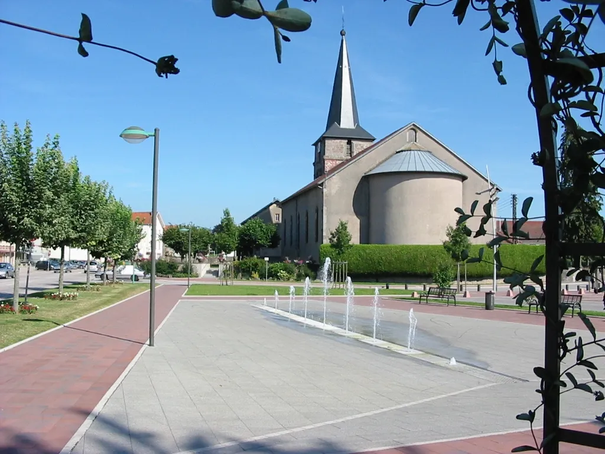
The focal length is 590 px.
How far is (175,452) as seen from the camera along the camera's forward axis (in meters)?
5.89

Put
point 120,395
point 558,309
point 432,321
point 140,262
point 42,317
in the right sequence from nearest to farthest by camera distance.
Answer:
point 558,309 < point 120,395 < point 42,317 < point 432,321 < point 140,262

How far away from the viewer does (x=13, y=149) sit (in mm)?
19094

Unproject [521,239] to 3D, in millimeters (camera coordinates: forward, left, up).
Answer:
(2467, -916, -51)

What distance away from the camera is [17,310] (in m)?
18.6

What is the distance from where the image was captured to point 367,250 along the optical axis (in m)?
54.7

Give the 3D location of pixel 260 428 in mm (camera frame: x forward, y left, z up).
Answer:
(6855, 491, -2346)

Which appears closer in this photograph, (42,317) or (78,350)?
(78,350)

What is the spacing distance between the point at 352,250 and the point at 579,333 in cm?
3795

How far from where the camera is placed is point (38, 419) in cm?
695

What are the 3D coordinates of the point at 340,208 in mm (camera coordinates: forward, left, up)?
(60469, -3908, 1848)

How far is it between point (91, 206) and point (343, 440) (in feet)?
81.9

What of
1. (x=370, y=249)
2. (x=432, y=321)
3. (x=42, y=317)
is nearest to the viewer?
(x=42, y=317)

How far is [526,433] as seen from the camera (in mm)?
6617

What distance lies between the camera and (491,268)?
5250 cm

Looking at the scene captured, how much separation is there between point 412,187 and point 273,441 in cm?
5220

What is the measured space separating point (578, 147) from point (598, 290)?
75 cm

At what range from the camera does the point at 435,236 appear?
185 ft

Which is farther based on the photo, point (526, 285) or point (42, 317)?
point (42, 317)

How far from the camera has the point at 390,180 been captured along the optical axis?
58.0 m

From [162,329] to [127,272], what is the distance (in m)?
42.9

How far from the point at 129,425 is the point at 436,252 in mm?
48041

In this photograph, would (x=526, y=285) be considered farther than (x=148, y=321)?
No
